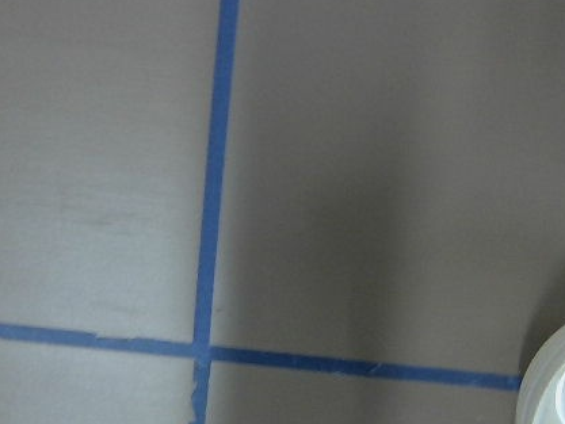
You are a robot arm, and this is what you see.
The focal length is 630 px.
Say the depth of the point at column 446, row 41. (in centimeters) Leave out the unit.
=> 35.3
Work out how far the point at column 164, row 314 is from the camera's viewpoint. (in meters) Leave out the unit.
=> 0.368
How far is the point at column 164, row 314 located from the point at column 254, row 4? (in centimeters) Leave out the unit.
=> 18.2
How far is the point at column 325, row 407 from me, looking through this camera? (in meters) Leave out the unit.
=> 0.379
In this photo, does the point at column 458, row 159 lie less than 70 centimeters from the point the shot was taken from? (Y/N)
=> Y.
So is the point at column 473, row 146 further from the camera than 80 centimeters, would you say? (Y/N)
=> N.
